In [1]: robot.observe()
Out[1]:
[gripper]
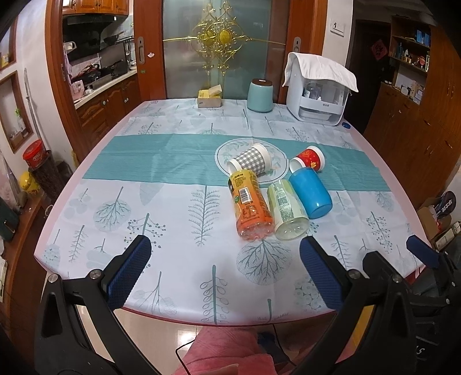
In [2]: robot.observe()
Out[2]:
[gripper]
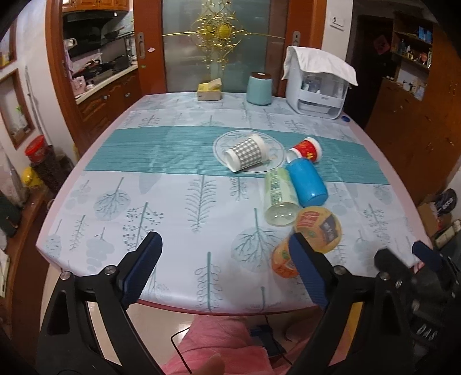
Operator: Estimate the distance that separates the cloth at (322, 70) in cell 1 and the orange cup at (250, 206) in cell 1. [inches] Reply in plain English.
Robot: approx 26.9 inches
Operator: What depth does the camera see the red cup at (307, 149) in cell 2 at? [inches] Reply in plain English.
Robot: That's 17.5 inches.
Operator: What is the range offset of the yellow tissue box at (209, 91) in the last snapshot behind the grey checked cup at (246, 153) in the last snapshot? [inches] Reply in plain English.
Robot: My estimate is 13.4 inches.
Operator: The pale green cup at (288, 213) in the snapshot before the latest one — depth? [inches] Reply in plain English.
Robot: It's roughly 12.0 inches from the lens.
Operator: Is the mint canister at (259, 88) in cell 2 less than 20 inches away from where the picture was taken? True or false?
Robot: False
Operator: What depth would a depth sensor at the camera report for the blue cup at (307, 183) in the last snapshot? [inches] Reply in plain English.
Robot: Roughly 14.3 inches.
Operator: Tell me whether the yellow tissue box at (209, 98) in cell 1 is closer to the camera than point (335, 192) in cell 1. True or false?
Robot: False
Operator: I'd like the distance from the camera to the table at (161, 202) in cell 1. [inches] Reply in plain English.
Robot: Estimated at 15.5 inches.
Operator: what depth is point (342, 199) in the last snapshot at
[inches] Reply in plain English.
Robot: Roughly 15.9 inches.
